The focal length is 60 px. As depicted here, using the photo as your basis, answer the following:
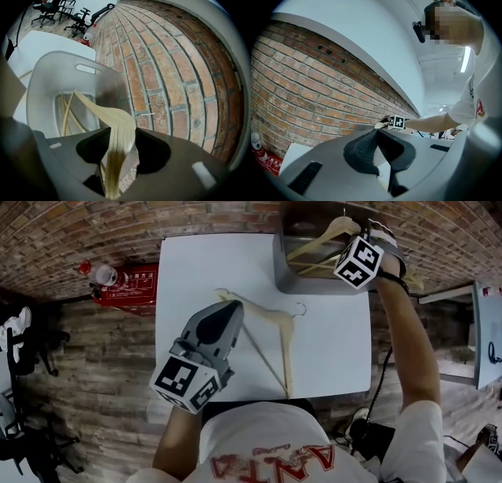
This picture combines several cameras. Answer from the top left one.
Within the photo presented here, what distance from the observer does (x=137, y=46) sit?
206 mm

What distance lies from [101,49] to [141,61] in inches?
15.47

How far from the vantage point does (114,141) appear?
3.46 inches

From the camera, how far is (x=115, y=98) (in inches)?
10.79

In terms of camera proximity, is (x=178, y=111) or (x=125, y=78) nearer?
(x=178, y=111)

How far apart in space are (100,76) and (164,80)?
21.9 centimetres

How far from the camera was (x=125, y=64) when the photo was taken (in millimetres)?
241

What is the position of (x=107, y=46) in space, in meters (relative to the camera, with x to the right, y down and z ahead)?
(-0.115, -0.369, 0.329)

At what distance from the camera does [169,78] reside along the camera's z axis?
0.149 metres

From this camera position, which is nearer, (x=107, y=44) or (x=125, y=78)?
(x=125, y=78)

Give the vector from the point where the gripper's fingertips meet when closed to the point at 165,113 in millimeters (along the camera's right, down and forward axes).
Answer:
(132, -12, 51)

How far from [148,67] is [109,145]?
24.4cm

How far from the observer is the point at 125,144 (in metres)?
0.086

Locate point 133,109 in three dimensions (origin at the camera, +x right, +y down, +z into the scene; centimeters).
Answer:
(3.6, 3.8, 22.0)

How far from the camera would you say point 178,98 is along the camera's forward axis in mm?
136

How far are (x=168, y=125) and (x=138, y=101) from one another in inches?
4.98

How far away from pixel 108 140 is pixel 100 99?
0.293 m

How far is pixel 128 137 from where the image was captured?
9.2cm

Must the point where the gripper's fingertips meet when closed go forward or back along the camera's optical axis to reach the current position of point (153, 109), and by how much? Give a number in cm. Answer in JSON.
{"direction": "forward", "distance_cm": 7.2}

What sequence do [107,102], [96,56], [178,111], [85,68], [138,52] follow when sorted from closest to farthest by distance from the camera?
[178,111] < [138,52] < [107,102] < [85,68] < [96,56]

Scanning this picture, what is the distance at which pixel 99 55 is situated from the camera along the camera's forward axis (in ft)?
1.255

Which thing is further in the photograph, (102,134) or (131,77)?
(131,77)

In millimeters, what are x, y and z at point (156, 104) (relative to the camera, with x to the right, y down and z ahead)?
(104, 18, 172)

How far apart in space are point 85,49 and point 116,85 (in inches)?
17.51

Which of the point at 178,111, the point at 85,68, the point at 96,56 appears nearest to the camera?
the point at 178,111

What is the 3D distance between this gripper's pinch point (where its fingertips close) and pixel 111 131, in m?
0.020

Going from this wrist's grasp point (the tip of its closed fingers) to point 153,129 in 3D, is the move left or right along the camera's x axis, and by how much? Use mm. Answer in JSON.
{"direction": "right", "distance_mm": 106}
